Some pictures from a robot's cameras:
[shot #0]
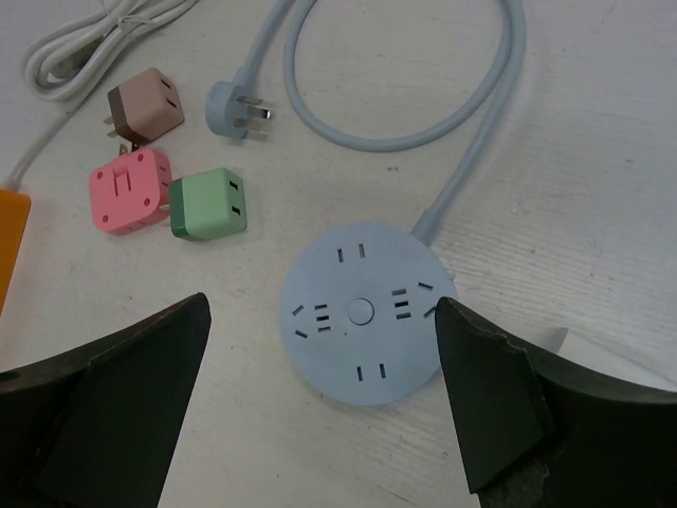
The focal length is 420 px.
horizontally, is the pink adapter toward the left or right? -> left
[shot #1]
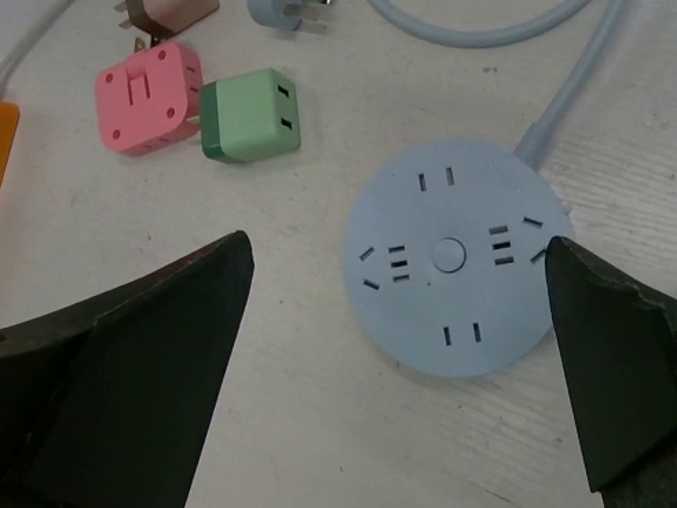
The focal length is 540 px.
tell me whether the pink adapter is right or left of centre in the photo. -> left
